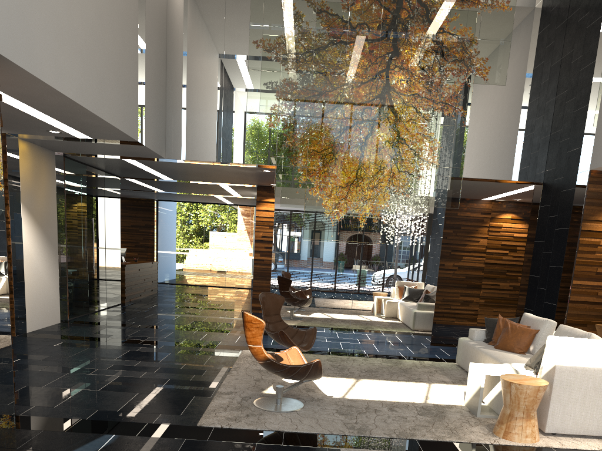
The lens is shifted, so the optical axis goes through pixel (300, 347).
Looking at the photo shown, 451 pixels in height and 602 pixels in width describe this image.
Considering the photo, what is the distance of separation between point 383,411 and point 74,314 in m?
6.69

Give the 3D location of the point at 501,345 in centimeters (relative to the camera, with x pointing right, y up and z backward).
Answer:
(249, 3, -630)

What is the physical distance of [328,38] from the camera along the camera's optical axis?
700 cm

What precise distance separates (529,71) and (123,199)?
1302cm

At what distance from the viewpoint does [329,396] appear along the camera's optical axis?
533cm

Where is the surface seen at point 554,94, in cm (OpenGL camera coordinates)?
(398, 398, -796)

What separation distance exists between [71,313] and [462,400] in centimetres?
703

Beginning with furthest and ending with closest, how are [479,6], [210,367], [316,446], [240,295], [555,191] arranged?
[240,295], [555,191], [479,6], [210,367], [316,446]

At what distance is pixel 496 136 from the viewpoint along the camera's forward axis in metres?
8.09

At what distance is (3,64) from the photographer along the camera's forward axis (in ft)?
13.1

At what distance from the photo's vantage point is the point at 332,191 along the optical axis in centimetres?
739

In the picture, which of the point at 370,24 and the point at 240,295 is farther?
the point at 240,295

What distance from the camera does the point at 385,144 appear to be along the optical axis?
7263 millimetres

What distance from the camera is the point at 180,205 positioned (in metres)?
17.2

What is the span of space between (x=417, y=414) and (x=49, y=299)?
253 inches

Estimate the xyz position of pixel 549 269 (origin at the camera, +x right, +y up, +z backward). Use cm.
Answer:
(384, 121, -785)

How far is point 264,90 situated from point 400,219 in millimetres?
2899

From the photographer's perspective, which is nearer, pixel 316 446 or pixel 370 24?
pixel 316 446

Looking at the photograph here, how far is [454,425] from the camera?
4.66m

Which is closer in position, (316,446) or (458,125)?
(316,446)

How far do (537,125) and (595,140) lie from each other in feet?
4.84

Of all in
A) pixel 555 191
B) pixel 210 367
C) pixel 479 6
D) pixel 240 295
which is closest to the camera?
pixel 210 367

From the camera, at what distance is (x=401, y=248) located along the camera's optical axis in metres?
8.44
